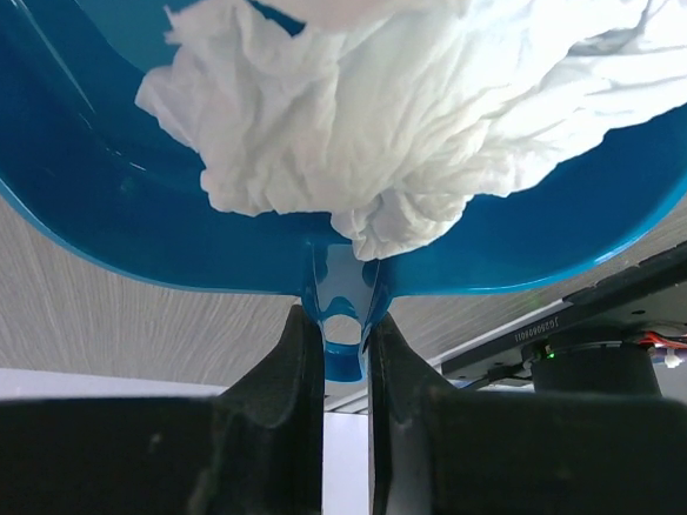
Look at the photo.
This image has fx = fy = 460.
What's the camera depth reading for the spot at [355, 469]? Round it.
49 cm
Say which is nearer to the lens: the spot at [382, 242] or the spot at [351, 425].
The spot at [382, 242]
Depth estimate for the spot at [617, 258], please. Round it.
19 cm
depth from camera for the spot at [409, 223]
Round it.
9 cm
